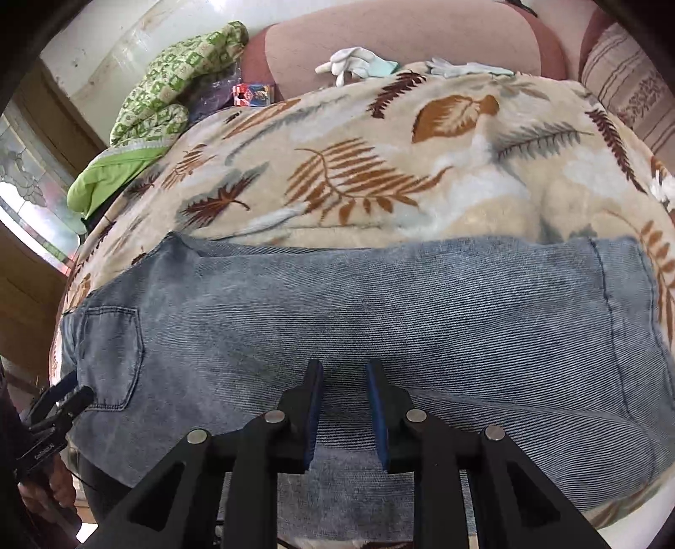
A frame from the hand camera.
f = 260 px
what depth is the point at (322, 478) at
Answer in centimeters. 10.7 centimeters from the camera.
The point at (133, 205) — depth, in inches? Roughly 16.3 inches.
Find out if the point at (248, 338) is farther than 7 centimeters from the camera yes
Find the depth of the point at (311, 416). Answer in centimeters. It's 8.2 centimeters away.
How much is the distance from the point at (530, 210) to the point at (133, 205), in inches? Somewhere around 26.5 inches.
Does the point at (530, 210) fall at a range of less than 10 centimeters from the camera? no
